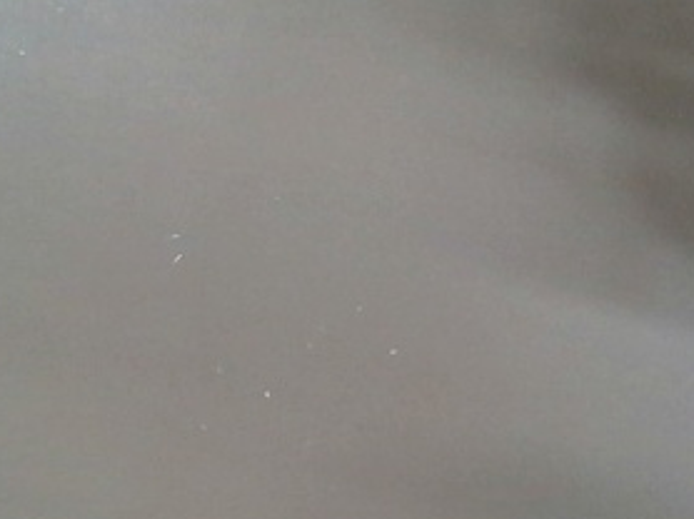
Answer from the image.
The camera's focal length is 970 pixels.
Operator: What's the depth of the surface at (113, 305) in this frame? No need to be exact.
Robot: Around 59 cm.
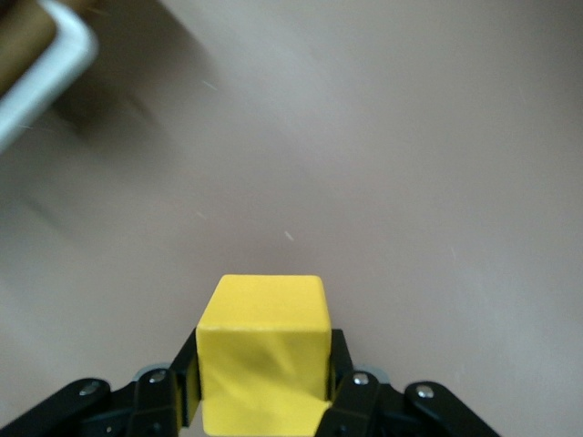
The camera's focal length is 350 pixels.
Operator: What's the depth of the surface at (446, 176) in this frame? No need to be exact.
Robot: Around 40 cm.
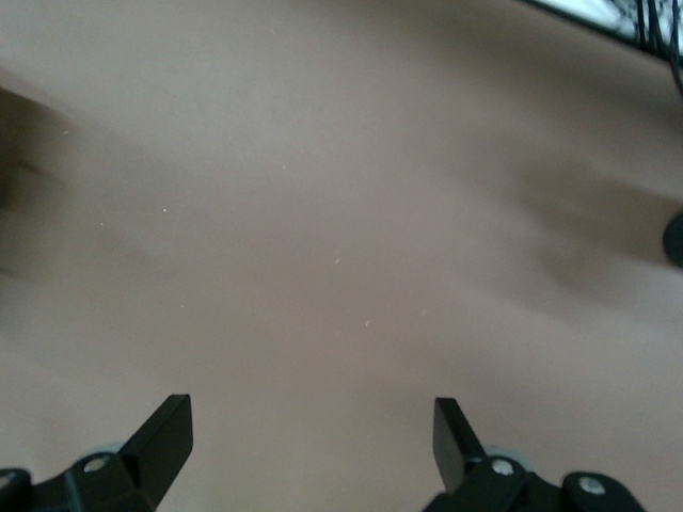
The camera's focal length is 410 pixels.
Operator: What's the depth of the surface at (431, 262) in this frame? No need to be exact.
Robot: Around 60 cm.
